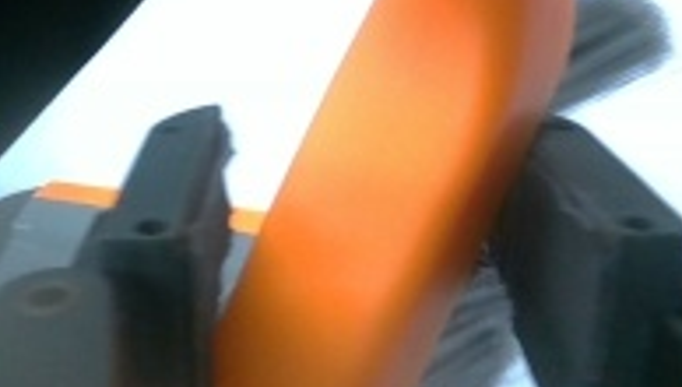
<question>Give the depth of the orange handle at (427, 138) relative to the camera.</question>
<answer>0.085 metres</answer>
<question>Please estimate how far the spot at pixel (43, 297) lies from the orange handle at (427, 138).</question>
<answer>0.043 metres</answer>
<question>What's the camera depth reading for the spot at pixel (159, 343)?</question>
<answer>0.076 metres</answer>
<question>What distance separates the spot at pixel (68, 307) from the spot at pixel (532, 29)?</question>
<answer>0.055 metres</answer>
